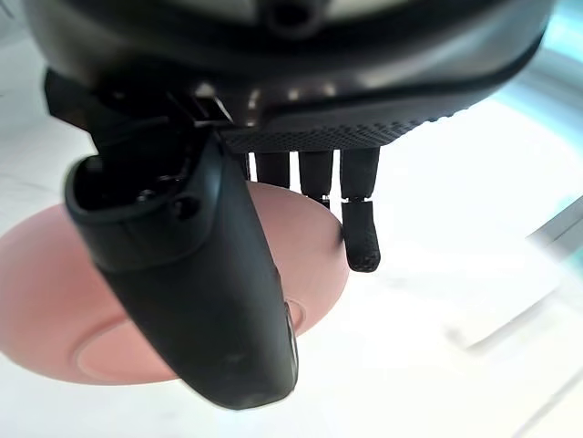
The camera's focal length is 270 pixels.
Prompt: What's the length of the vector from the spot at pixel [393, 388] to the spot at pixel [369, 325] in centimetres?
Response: About 11.6 centimetres apart.

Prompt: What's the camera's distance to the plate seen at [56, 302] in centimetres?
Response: The depth is 8.5 centimetres.

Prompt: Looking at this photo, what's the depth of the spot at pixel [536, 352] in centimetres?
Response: Roughly 51.8 centimetres from the viewpoint.

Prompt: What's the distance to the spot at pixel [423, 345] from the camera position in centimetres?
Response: Depth: 54.3 centimetres.

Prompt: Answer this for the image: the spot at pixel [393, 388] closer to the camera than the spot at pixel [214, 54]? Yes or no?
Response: No

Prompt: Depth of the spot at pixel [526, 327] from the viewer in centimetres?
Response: It's 54.5 centimetres away.

